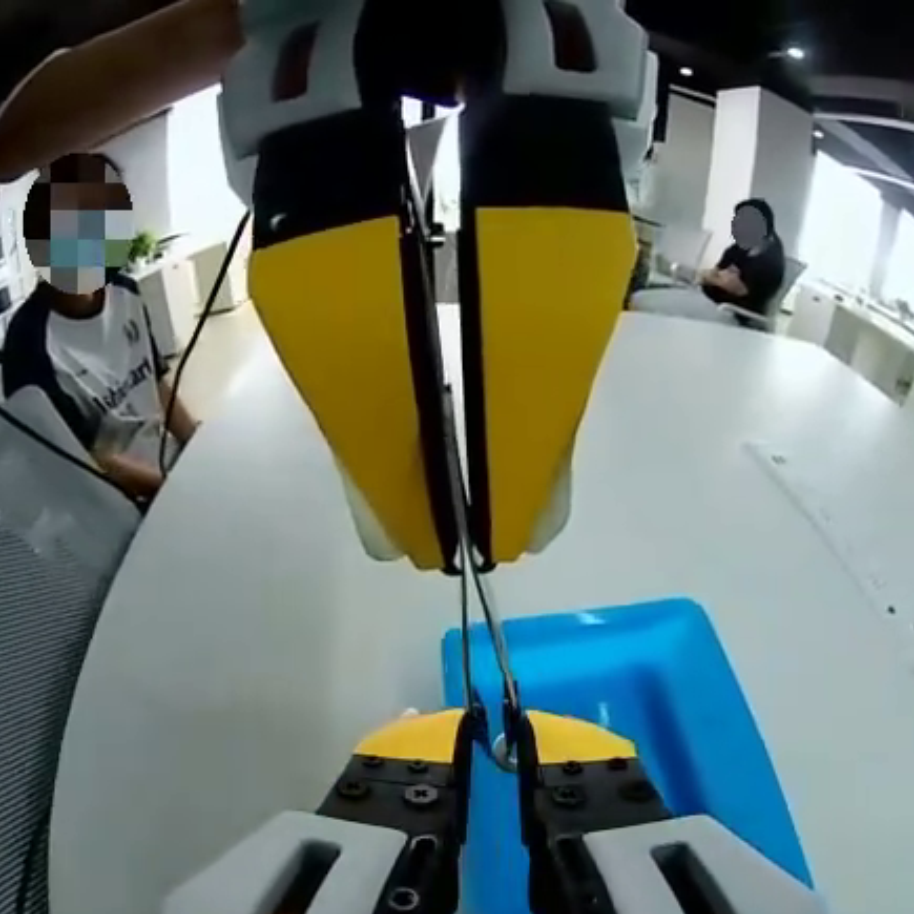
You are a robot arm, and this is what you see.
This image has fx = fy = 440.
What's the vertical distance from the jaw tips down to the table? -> about 7.8 cm
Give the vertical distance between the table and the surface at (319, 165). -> about 21.3 cm
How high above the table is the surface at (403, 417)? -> about 18.1 cm
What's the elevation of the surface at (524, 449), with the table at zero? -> about 17.7 cm
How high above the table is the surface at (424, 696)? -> about 0.0 cm
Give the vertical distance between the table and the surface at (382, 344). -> about 18.9 cm
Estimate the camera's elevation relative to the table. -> about 20.8 cm
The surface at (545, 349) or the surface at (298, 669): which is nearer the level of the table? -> the surface at (298, 669)
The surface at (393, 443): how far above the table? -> about 17.8 cm
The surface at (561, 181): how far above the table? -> about 21.0 cm
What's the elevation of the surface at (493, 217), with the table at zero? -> about 20.4 cm
